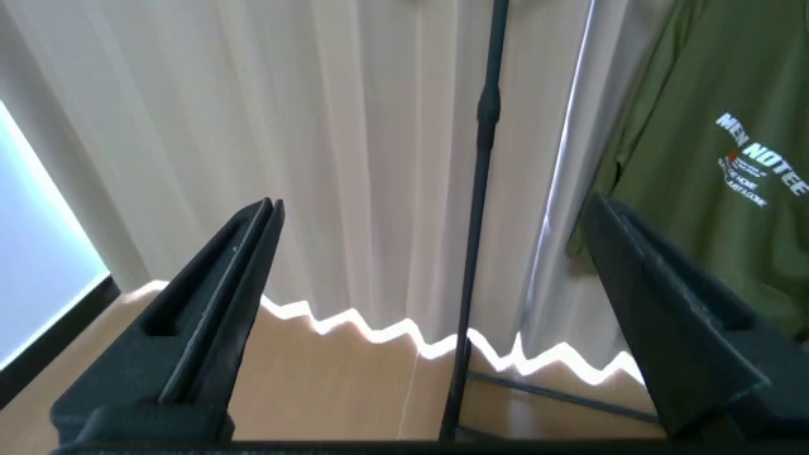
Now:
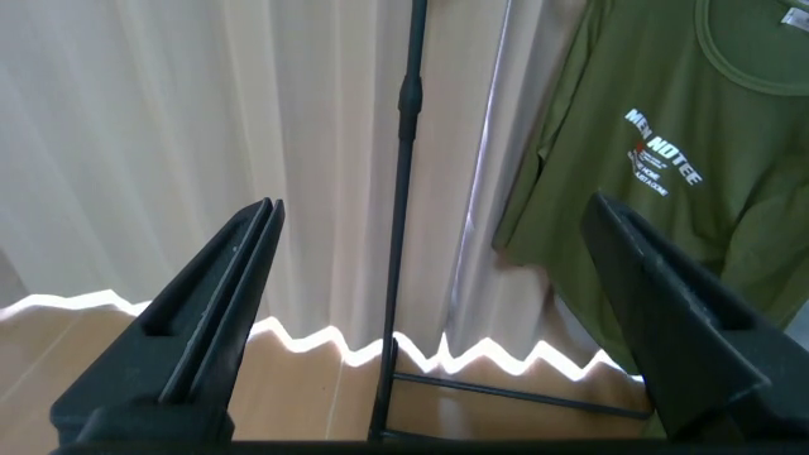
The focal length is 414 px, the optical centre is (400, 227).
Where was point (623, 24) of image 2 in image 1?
[716, 25]
